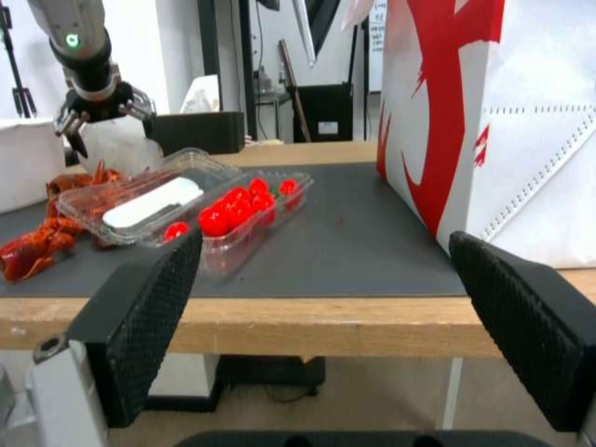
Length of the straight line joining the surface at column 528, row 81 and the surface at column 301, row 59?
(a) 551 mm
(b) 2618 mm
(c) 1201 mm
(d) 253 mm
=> (b)
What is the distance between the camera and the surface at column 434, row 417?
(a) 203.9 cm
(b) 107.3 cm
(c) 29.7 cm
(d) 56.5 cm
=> (b)
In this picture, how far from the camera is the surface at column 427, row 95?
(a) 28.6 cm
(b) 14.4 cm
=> (a)
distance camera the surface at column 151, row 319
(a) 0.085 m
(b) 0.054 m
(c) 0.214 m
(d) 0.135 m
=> (a)
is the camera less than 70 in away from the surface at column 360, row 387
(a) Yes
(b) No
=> (a)
